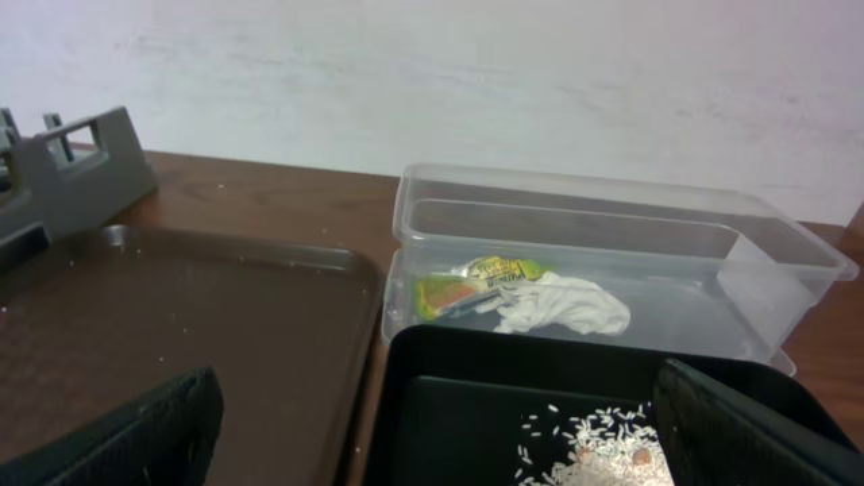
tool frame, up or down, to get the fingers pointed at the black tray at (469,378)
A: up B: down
B

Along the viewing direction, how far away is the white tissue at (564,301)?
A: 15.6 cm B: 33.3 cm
B

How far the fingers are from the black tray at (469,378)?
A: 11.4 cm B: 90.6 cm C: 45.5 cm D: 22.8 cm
D

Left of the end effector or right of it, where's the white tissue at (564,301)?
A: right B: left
A

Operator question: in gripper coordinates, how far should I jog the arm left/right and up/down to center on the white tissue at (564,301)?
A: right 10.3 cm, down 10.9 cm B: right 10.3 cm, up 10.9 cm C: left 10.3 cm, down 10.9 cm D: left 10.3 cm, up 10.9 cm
A

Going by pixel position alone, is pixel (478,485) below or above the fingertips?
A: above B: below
B

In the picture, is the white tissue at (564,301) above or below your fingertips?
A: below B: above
B

